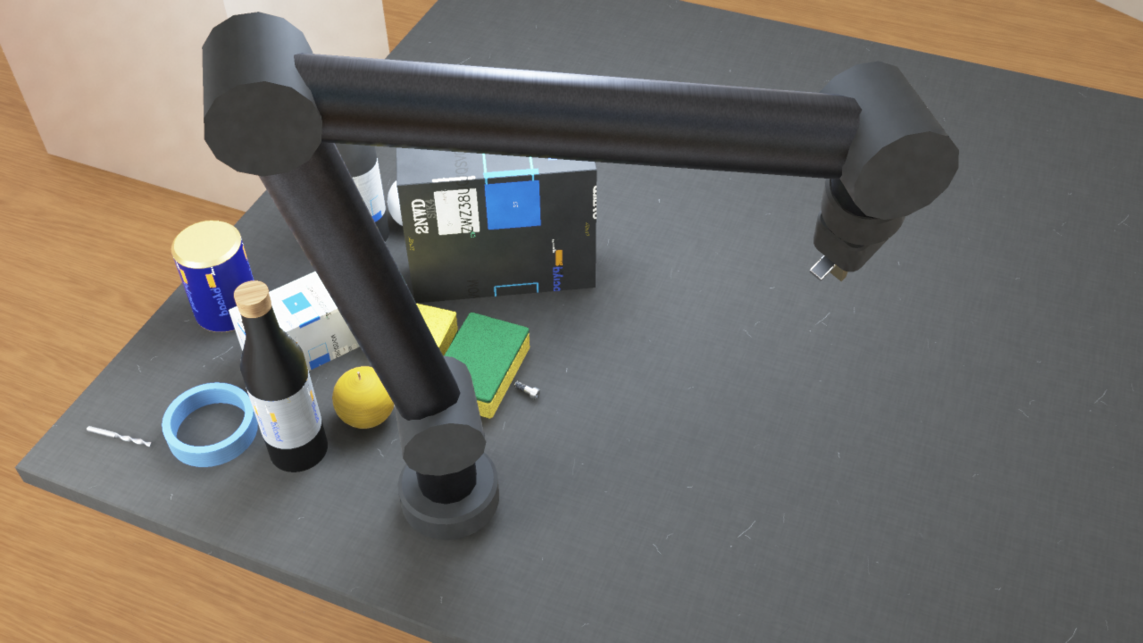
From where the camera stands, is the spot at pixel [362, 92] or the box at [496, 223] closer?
spot at pixel [362, 92]
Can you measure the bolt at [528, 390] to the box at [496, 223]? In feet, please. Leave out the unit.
0.6
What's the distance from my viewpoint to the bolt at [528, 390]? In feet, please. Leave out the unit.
4.0
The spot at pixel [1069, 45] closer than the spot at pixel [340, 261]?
no
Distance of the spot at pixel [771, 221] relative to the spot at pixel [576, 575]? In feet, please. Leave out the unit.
1.8
